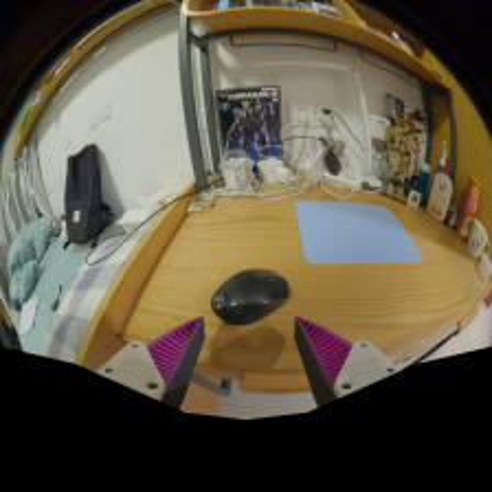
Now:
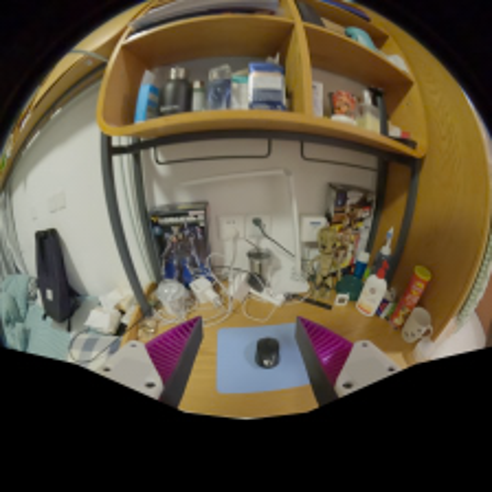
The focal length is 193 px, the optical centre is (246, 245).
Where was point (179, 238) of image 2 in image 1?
[249, 113]
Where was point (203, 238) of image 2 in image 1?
[275, 114]
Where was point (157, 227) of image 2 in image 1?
[225, 103]
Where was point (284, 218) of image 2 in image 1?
[352, 113]
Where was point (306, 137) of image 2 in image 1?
[363, 47]
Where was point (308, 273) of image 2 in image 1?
[378, 172]
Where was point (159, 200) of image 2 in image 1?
[225, 86]
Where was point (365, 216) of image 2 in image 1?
[421, 129]
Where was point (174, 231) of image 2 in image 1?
[244, 106]
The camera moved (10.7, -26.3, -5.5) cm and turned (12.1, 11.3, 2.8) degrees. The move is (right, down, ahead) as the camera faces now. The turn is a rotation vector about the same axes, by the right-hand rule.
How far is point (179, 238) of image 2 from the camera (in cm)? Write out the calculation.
Match in image 1: (249, 113)
Lens distortion: too large to triangulate
Estimated depth ≈ 59.3 cm
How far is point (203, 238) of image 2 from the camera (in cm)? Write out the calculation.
Match in image 1: (275, 114)
Lens distortion: too large to triangulate
Estimated depth ≈ 60.2 cm
